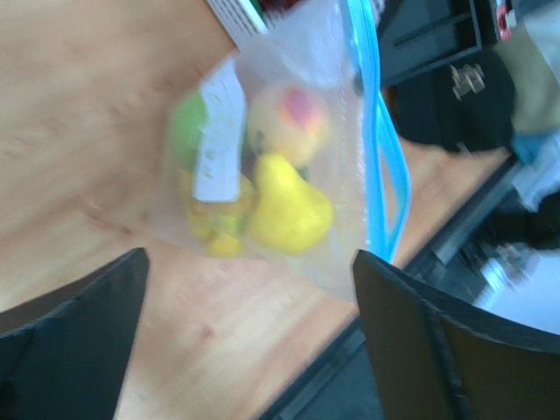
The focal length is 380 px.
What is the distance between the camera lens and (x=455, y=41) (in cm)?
25.4

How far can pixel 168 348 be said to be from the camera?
0.390 meters

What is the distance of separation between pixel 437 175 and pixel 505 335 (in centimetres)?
60.3

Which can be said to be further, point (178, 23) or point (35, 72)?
point (178, 23)

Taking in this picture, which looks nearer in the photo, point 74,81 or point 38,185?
point 38,185

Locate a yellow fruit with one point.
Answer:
(286, 210)

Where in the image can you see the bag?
(269,175)

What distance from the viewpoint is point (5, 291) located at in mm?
323

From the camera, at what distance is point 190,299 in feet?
1.338

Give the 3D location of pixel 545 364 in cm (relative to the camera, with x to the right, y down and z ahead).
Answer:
(3.8, 2.2, 5.6)

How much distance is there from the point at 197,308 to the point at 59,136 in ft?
0.747

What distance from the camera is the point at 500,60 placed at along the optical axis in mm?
601

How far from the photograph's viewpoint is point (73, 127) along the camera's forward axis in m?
0.367

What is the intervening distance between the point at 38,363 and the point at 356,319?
48.9 centimetres

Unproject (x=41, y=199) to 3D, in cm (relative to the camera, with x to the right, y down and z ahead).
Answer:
(-22.9, -1.0, 34.6)

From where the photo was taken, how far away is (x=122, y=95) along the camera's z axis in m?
0.395

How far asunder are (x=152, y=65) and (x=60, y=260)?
0.232 m

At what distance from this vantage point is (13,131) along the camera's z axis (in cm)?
34.0

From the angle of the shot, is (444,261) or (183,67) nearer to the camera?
(183,67)
